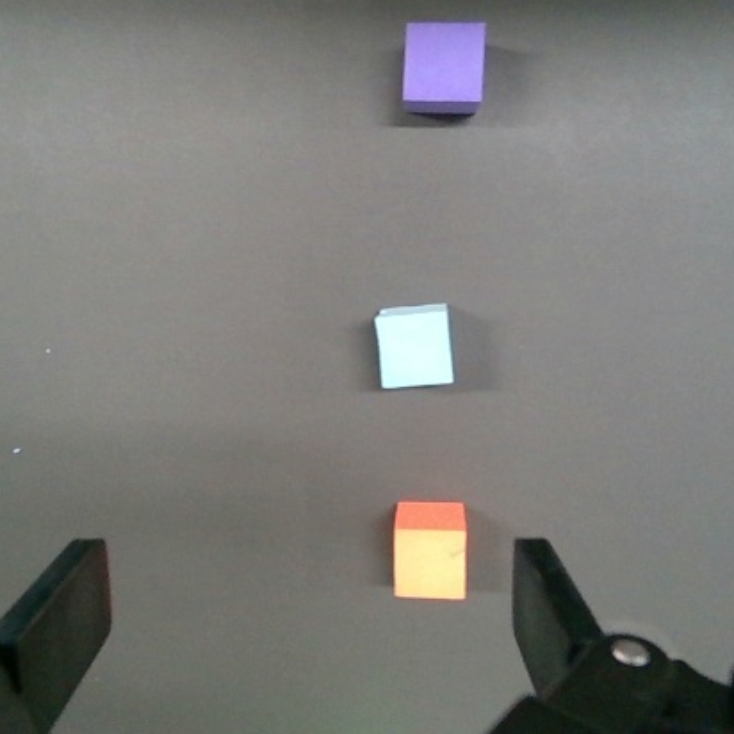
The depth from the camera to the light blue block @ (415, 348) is 24 inches.
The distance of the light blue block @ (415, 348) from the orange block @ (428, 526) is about 6 inches.
